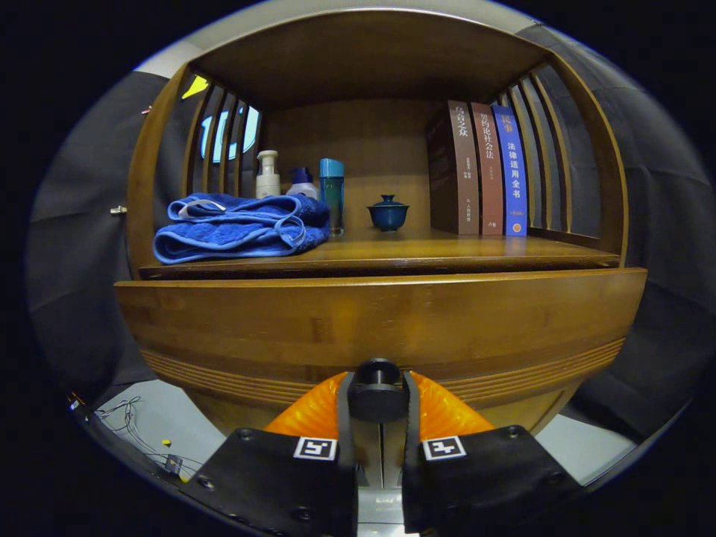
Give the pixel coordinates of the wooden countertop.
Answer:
(421, 250)

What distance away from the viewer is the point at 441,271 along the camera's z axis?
0.160 m

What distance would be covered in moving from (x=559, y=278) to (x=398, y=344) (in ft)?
0.382

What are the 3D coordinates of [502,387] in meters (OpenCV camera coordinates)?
(0.109, 0.105, 0.142)

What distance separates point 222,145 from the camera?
0.345 m

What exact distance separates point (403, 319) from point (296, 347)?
0.071m

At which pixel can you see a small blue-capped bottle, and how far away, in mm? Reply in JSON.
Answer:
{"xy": [303, 180], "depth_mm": 391}

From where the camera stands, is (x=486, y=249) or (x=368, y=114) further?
(x=368, y=114)

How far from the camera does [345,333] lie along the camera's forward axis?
0.140m

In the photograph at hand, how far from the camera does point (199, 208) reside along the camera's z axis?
8.14 inches

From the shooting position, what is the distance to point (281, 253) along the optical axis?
20.2 cm

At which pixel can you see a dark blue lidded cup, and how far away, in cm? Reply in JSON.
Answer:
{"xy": [388, 212], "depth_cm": 37.8}

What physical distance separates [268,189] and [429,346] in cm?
38.5

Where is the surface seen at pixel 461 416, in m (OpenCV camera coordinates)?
(0.042, 0.071, 0.078)

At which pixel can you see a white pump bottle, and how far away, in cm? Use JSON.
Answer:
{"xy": [267, 174], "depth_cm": 38.0}

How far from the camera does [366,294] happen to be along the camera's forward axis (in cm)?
13.3

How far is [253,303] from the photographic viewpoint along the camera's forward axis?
0.141m

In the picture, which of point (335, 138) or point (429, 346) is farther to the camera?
point (335, 138)

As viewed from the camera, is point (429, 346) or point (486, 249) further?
point (486, 249)

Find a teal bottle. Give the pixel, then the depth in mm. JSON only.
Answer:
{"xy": [332, 195], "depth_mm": 377}

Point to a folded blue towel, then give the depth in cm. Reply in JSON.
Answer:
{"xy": [239, 227], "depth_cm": 20.3}

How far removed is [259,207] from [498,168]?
1.108ft

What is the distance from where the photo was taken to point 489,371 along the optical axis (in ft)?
0.457
